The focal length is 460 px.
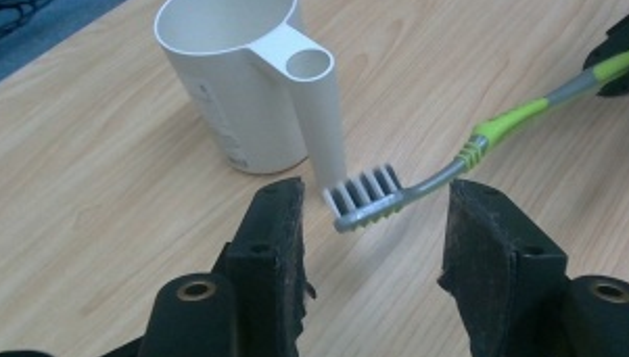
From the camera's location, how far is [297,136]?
0.272 meters

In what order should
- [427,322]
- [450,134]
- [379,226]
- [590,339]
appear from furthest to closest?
[450,134], [379,226], [427,322], [590,339]

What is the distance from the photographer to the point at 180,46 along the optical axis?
0.845 ft

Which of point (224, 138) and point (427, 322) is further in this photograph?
point (224, 138)

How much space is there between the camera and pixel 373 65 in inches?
13.48

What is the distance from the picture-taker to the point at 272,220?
8.7cm

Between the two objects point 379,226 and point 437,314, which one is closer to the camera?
point 437,314

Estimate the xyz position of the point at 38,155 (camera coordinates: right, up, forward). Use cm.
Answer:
(-20.1, 1.6, 34.0)

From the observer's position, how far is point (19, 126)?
0.364 m

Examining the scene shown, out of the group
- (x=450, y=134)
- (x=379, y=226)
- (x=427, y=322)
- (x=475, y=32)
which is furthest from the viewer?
(x=475, y=32)

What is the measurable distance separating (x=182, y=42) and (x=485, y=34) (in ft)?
0.734

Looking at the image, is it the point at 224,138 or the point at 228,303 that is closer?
the point at 228,303

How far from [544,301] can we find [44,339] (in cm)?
26.3

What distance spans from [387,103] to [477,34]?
99 millimetres

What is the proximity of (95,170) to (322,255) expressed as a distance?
0.178 m

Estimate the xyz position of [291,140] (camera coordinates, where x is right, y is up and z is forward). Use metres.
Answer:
(-0.013, 0.022, 0.272)

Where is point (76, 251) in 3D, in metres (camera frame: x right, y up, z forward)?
(-0.145, -0.045, 0.281)

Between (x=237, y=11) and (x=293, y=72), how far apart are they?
9.3cm

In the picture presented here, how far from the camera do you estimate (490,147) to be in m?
0.179

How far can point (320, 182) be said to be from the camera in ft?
0.847

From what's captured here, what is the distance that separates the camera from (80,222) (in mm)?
294

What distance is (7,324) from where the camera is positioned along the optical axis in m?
0.257

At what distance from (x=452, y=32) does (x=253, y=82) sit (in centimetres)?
19.5
